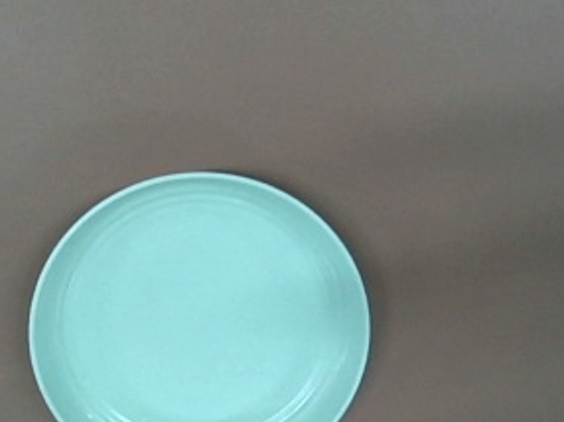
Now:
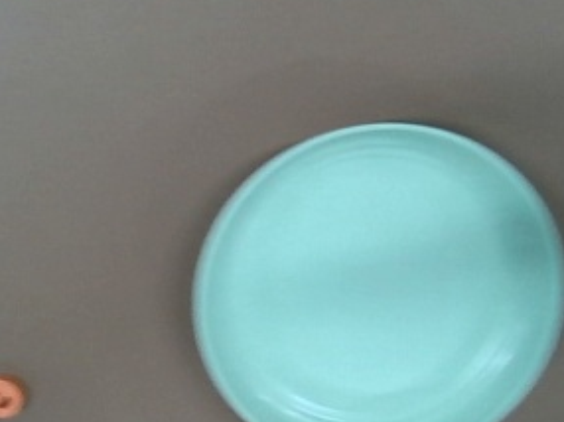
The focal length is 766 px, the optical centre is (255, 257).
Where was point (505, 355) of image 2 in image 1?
[321, 386]
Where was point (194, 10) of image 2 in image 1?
[28, 64]
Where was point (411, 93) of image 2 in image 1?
[231, 145]
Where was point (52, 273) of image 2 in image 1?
out of view
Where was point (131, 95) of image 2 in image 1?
out of view
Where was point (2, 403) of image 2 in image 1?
out of view
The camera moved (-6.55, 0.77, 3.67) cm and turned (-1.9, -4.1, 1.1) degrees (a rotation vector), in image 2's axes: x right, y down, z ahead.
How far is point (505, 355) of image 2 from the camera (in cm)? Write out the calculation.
In image 1: (321, 386)
Lens distortion: small
With the camera's turn undone = (321, 386) rotated by (1.9, 4.1, -1.1) degrees = (378, 359)
Shift in x = 378 - 505 = -127 px
Pixels from centre = 378 - 255 = 123 px
Depth = (focal length * move right - pixels from centre * move ahead) / shift = (766 * (-6.55) - 123 * 3.67) / (-127) = (-5017.3 - 451.41) / (-127) = -5468.71 / (-127) = 43.1 cm
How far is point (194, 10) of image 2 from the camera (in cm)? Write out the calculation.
In image 1: (28, 64)
Lens distortion: small
With the camera's turn undone = (28, 64) rotated by (1.9, 4.1, -1.1) degrees = (81, 44)
Shift in x = 81 - 194 = -113 px
Pixels from centre = 81 - 255 = -174 px
Depth = (focal length * move right - pixels from centre * move ahead) / shift = (766 * (-6.55) - (-174) * 3.67) / (-113) = (-5017.3 - (-638.58)) / (-113) = -4378.72 / (-113) = 38.7 cm
